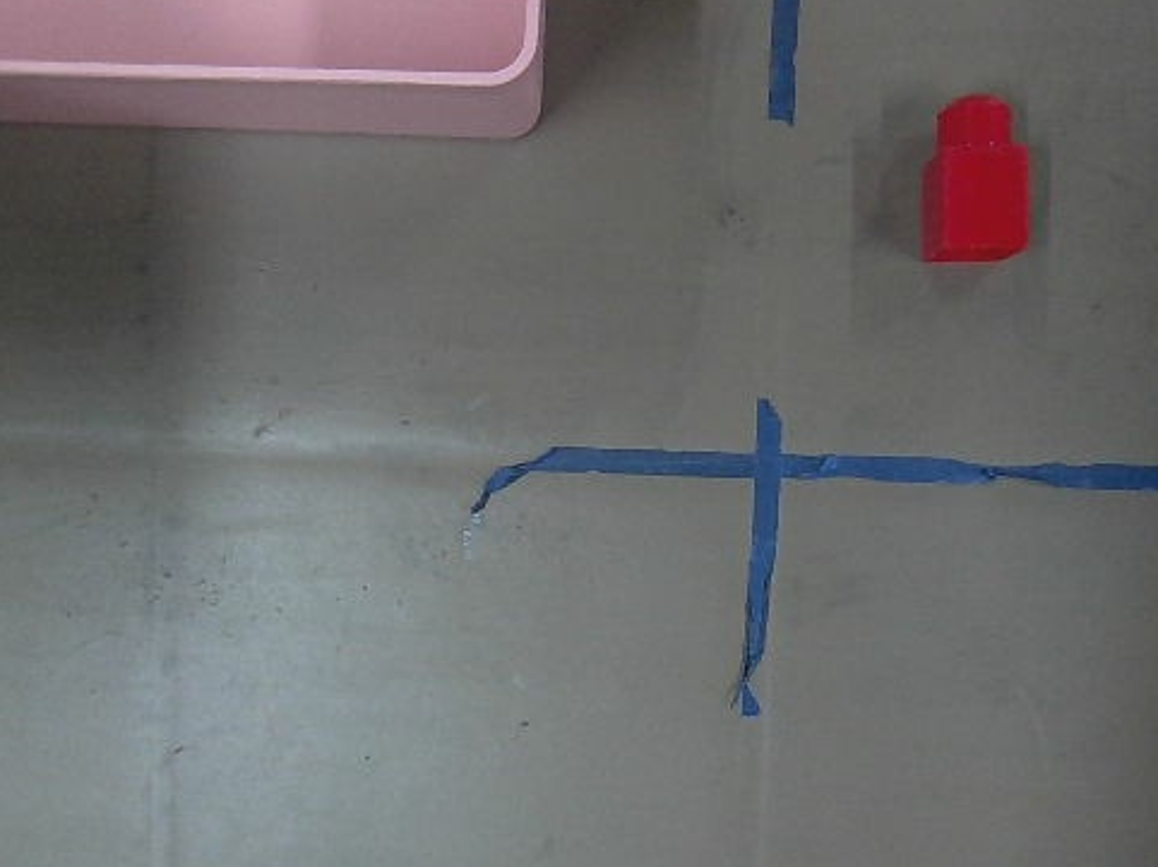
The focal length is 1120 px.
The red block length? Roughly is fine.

It's about 0.06 metres long.

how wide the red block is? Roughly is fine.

That'd be about 0.04 metres.

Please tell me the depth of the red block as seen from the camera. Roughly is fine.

Its depth is about 0.40 metres.

